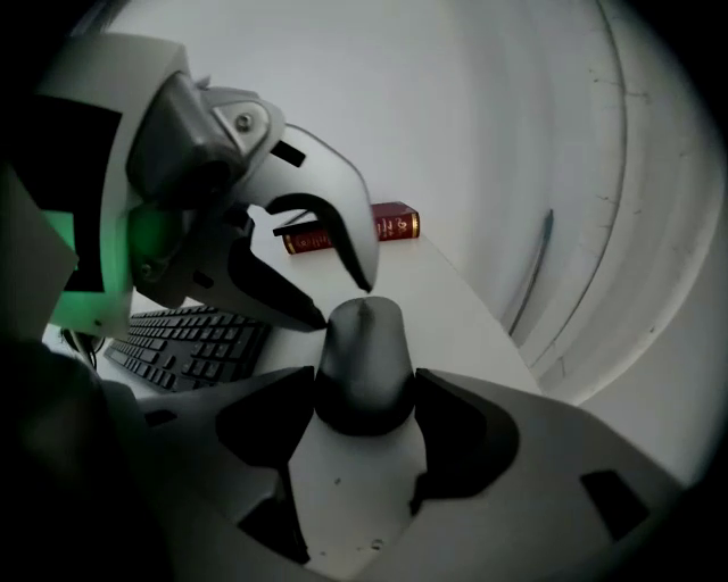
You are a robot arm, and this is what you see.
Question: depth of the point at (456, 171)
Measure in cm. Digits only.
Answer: 38.4

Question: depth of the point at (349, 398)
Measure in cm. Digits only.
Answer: 7.0

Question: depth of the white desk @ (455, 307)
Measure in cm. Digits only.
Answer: 15.2

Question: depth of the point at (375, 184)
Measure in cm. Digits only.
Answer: 41.7

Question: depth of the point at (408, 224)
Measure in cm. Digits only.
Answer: 30.4

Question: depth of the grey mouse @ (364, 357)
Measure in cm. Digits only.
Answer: 8.3

